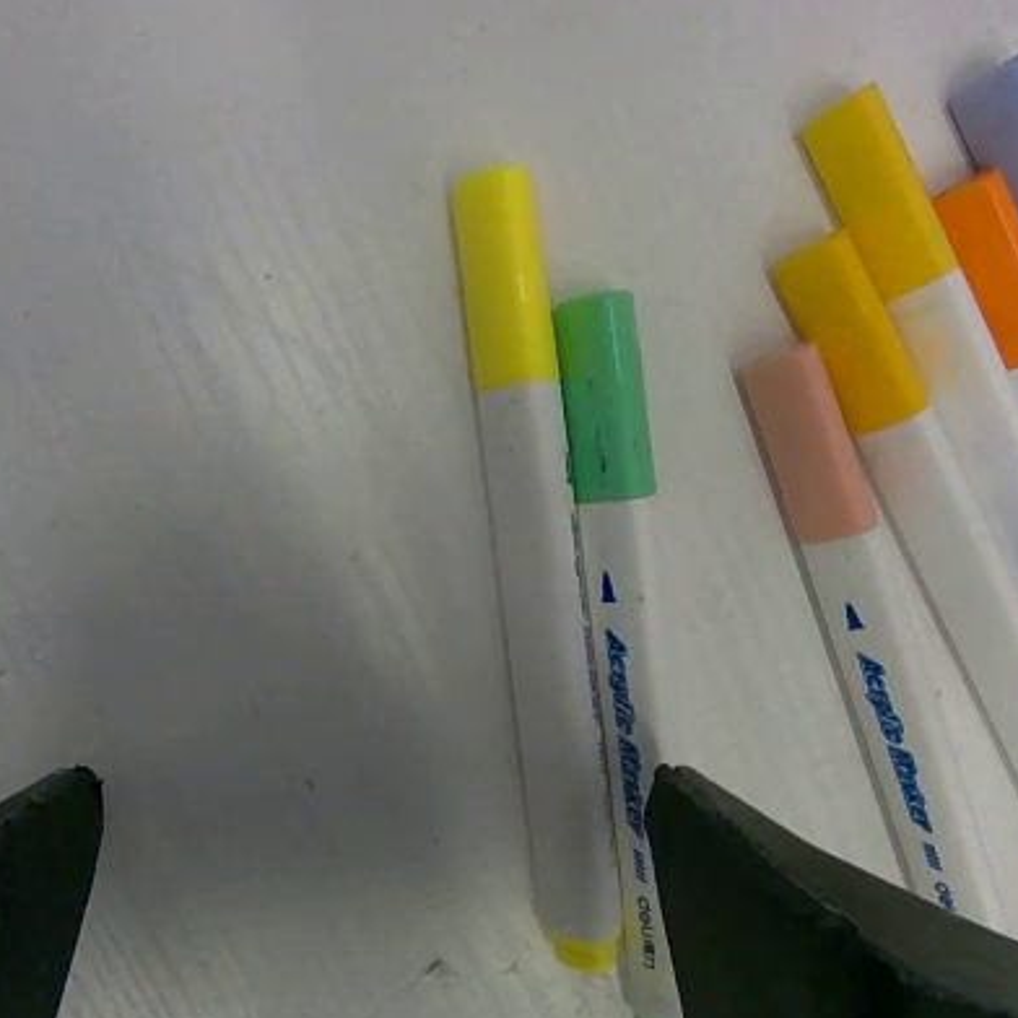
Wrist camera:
length estimate for the green cap at 601,372 (m) = 0.030
length estimate for the yellow cap at 855,149 (m) = 0.031
length estimate for the pen at 497,227 (m) = 0.126
width of the green cap at 601,372 in scene (m) = 0.012
breadth of the pen at 497,227 (m) = 0.013
